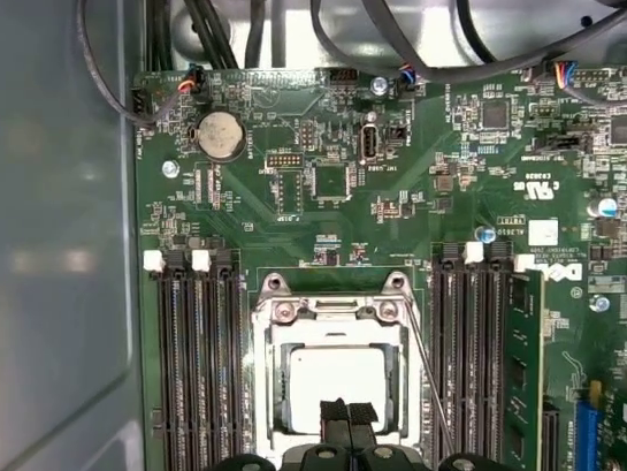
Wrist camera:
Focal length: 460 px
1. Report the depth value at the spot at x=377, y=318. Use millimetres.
202 millimetres
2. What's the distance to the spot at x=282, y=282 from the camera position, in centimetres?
20.6 centimetres
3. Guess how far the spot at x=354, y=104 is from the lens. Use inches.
8.1 inches
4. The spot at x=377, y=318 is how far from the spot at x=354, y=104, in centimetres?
9.6 centimetres
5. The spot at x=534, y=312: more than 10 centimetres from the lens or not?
yes
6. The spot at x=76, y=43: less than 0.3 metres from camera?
yes
